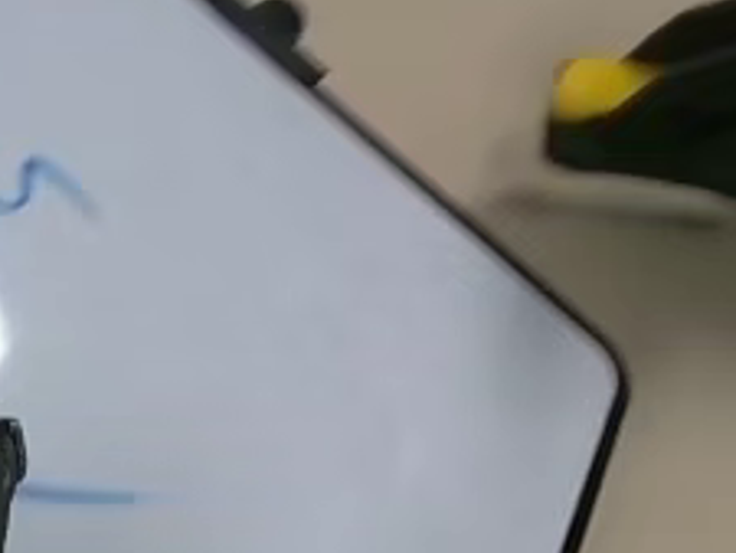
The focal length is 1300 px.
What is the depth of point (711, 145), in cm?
36.0
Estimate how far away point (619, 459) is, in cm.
31.9
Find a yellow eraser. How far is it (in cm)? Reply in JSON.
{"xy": [593, 86], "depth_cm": 37.3}
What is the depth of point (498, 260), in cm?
31.5
